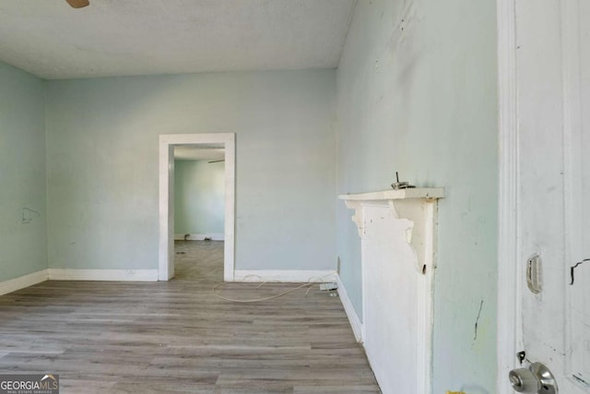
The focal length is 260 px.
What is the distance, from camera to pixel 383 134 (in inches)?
59.1

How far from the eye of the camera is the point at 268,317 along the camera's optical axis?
8.09 ft

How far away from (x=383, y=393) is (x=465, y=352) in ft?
3.05

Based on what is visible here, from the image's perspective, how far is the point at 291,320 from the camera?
2408 millimetres

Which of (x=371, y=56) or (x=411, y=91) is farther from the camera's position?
(x=371, y=56)

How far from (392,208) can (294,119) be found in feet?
9.10

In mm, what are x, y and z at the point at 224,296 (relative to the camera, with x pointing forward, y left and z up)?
(2986, 808, -1140)

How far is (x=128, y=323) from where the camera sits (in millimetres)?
2367

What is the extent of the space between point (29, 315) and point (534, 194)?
3832 mm

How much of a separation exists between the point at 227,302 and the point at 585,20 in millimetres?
3050

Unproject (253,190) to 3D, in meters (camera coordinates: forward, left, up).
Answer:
(3.55, 0.57, 0.09)

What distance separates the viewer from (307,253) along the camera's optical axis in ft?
11.5

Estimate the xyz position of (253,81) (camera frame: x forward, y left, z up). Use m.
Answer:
(3.51, 0.55, 1.55)

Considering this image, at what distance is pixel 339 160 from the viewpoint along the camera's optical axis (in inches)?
128

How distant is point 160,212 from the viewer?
140 inches

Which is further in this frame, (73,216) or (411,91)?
(73,216)

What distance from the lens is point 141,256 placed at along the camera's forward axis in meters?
3.59

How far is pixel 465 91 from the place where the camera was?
768 millimetres

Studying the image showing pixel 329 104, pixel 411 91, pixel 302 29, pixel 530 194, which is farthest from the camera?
pixel 329 104

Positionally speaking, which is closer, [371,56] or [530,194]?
[530,194]

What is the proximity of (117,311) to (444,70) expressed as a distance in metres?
3.29

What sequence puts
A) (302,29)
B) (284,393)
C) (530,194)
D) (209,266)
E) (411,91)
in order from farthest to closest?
(209,266) > (302,29) > (284,393) > (411,91) > (530,194)

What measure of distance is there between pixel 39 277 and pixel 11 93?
2.35 metres
